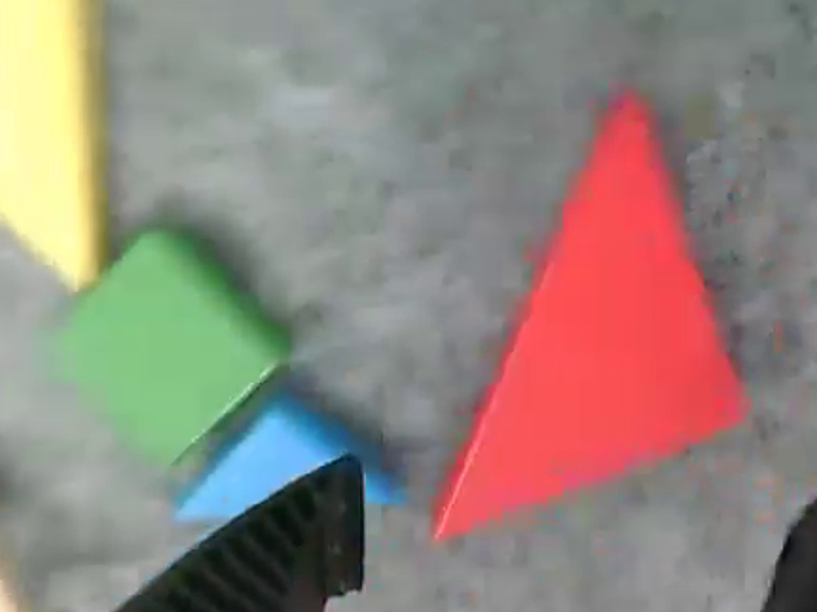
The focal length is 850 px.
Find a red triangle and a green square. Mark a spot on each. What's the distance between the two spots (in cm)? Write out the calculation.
Red triangle: pixel (613, 343), depth ≈ 16.9 cm
Green square: pixel (165, 343), depth ≈ 16.7 cm
Gap across the image ≈ 8.8 cm
Depth gap = 16.9 − 16.7 = 0.2 cm
Straight-line distance = √(gap across the image² + depth gap²) = √(8.8² + 0.2²) = 8.8 cm
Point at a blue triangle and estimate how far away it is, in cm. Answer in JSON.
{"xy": [279, 465], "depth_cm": 17.4}
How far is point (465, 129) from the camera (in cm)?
16.1
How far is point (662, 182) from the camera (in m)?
0.16
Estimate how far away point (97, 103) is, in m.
0.16
